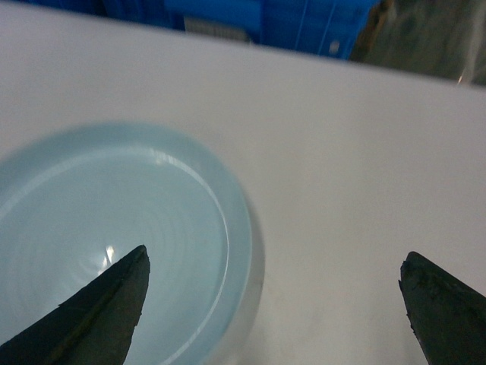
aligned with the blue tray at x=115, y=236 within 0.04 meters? nope
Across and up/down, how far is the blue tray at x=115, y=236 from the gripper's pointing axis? 9.5 centimeters left and 5.5 centimeters down
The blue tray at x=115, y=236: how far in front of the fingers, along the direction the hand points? 7.6 centimeters
